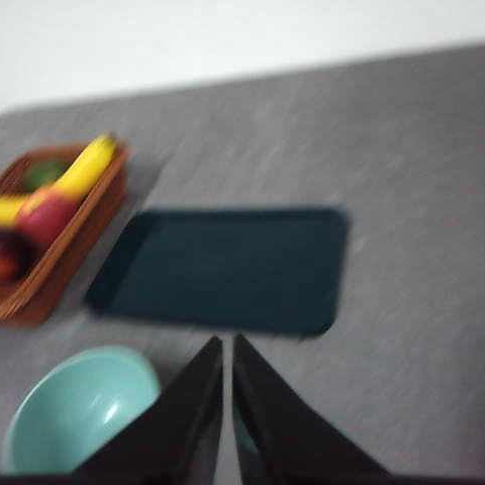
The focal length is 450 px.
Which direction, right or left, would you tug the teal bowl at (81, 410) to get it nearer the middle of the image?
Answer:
Right.
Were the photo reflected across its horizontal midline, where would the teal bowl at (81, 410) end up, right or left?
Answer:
Left.
